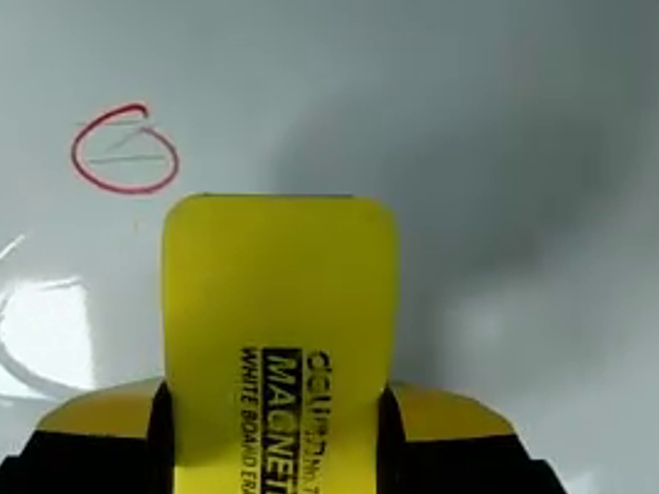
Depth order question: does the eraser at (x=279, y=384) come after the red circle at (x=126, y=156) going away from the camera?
No

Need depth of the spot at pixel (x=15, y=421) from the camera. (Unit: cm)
Maybe 16.9 cm.

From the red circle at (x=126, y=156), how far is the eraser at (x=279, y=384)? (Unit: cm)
roughly 10.3 cm

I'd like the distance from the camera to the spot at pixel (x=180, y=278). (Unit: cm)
It's roughly 9.6 cm from the lens.

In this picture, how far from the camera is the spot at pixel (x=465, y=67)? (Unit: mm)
Looks like 170 mm.

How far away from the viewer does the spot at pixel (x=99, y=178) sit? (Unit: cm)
It's 16.1 cm away.

